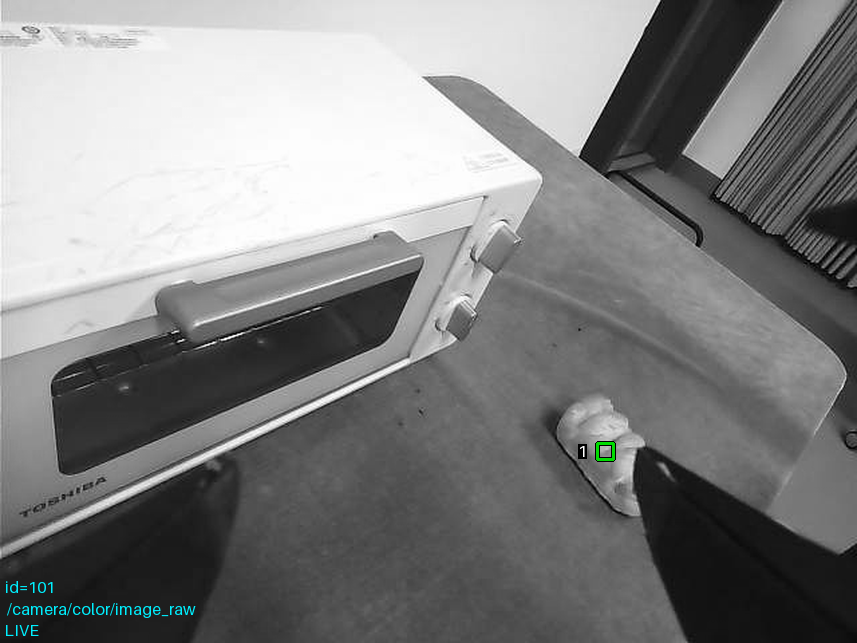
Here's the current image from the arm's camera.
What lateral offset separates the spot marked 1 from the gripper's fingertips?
right by 0.137 m
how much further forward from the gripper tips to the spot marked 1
about 0.329 m
